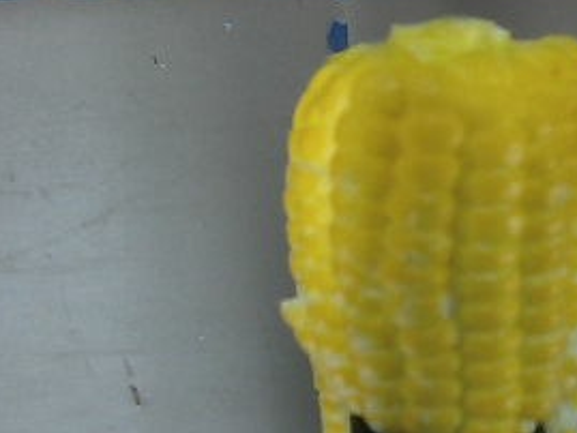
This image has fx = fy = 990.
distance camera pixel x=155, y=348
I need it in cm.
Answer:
49 cm
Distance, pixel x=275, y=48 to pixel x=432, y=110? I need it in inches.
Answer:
13 in
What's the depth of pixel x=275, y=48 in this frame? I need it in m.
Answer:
0.46 m
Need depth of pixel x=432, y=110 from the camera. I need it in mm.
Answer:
135 mm
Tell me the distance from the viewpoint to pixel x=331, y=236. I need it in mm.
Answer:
144 mm
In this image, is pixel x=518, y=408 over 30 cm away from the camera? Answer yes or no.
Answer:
no
